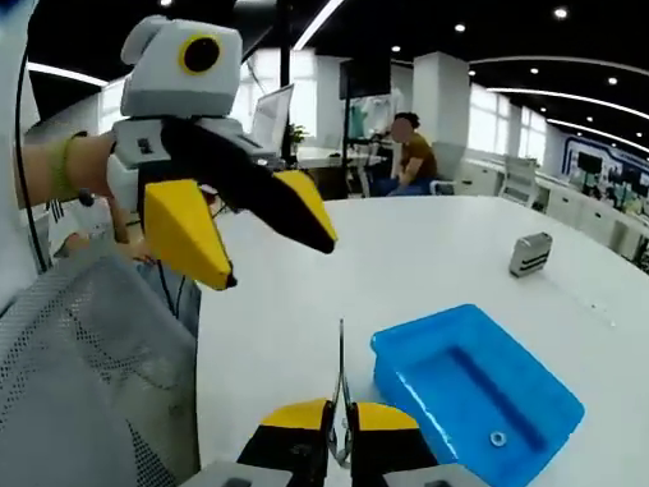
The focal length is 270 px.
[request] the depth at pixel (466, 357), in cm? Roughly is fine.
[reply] 23cm
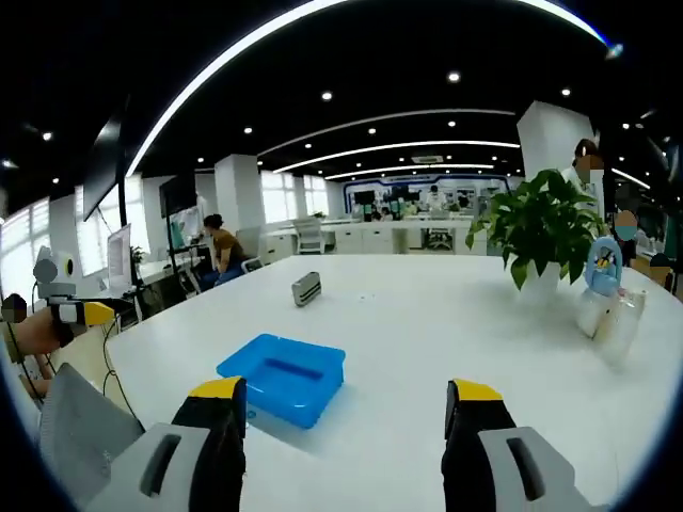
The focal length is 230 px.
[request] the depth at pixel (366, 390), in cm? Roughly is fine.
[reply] 29cm
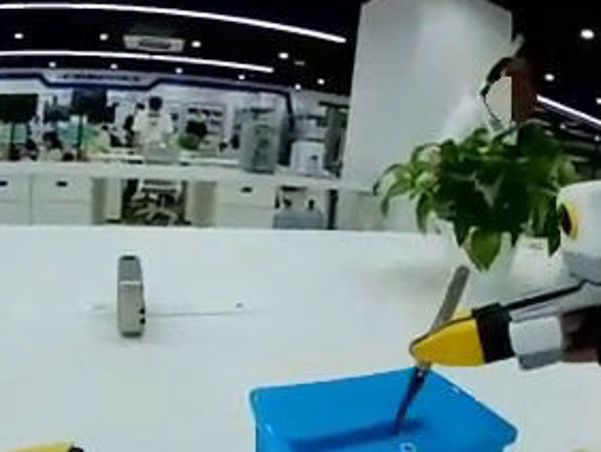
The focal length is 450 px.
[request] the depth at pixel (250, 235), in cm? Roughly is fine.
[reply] 110cm
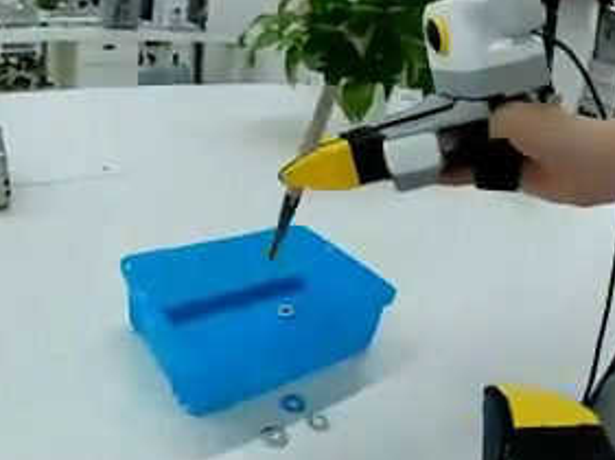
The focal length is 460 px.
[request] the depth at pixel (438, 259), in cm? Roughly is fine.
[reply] 50cm
